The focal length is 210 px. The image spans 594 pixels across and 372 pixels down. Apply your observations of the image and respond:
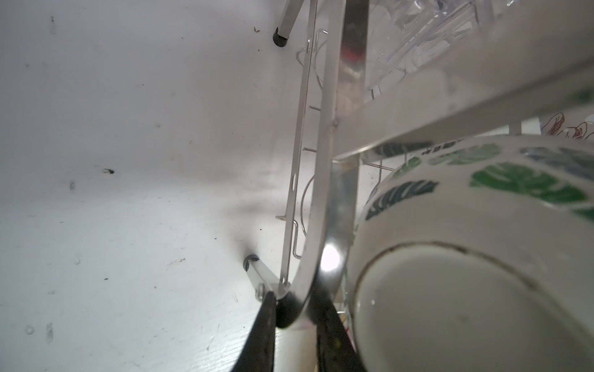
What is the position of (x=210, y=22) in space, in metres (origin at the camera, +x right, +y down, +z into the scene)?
(-0.085, -0.146, 0.207)

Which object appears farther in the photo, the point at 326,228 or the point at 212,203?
the point at 212,203

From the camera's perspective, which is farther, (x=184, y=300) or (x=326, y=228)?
(x=184, y=300)

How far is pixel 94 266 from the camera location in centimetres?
15.6

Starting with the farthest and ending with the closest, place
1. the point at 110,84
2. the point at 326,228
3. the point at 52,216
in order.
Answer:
the point at 110,84 > the point at 52,216 > the point at 326,228

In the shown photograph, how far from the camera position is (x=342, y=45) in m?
0.07

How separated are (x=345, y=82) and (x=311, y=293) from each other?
6.9cm

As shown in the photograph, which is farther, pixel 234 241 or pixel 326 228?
pixel 234 241

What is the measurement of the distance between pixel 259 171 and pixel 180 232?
87 millimetres

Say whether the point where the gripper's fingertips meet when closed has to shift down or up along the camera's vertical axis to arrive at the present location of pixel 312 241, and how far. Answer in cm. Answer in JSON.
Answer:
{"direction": "up", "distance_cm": 3.2}

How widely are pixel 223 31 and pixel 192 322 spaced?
25.6cm

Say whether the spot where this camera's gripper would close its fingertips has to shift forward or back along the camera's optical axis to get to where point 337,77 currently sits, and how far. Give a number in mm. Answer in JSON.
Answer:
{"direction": "back", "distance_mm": 21}

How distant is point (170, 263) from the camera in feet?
0.57

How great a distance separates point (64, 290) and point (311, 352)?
0.703 feet

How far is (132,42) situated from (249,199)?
6.36 inches

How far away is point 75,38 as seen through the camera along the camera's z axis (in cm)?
16.5

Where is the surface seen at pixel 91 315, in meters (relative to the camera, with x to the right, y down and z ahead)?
(-0.151, 0.092, 0.153)

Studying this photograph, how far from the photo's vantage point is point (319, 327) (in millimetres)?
75

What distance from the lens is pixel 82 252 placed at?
0.507ft

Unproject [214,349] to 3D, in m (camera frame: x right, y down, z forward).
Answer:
(-0.071, 0.137, 0.182)

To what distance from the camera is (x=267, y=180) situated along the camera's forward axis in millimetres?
214

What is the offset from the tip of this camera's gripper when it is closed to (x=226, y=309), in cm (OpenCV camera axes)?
(-6.2, 5.8, 9.5)

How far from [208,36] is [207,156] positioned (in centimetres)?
11.1

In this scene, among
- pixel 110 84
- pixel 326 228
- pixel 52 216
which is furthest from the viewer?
pixel 110 84

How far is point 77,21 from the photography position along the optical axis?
166 mm

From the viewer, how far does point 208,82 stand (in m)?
0.20

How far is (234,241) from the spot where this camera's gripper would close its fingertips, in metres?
0.12
